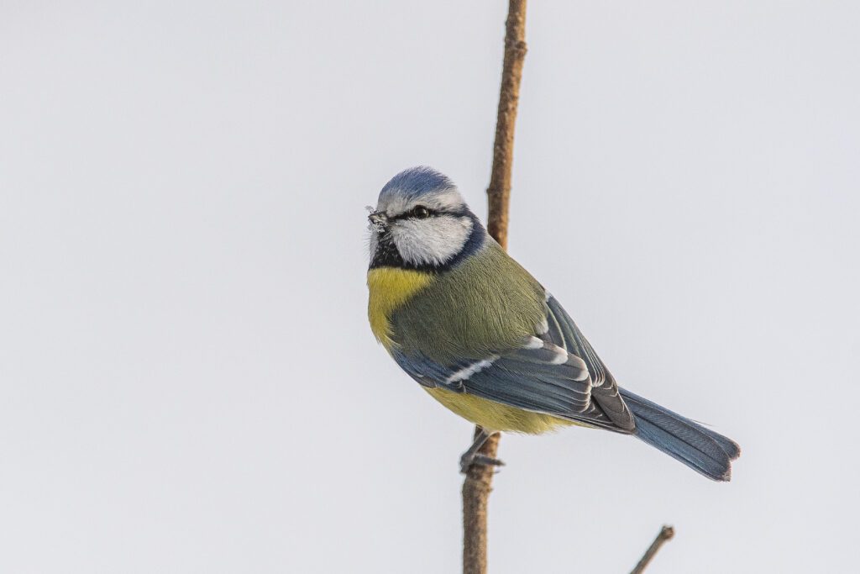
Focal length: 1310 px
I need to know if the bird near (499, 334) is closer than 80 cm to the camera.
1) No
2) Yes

2) Yes

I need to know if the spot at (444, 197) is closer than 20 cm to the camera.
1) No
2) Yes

1) No

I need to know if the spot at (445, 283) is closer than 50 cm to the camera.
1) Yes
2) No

1) Yes

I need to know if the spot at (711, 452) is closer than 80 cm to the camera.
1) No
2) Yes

2) Yes

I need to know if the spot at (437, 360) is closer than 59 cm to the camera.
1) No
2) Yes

2) Yes

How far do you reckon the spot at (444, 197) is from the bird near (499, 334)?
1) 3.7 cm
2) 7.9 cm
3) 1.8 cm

1) 3.7 cm

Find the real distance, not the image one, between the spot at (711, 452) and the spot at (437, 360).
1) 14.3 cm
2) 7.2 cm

2) 7.2 cm

